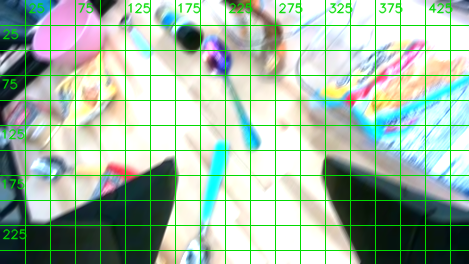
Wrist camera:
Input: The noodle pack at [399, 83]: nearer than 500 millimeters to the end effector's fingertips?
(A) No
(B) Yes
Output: B
